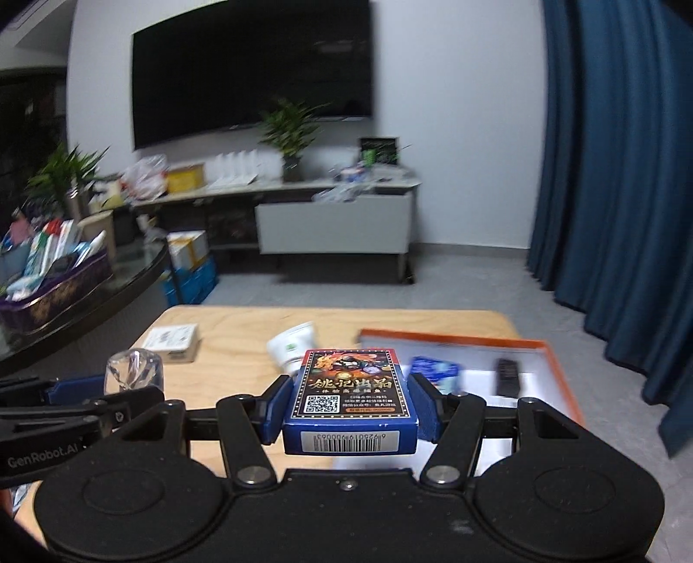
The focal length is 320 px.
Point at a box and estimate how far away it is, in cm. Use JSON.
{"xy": [350, 405], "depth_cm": 11.8}
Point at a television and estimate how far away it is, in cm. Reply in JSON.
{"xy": [217, 65], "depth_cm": 126.7}
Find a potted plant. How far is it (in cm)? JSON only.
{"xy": [289, 131], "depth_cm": 129.0}
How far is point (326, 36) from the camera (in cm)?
118.6
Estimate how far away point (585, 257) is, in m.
1.128
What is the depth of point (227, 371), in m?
0.382
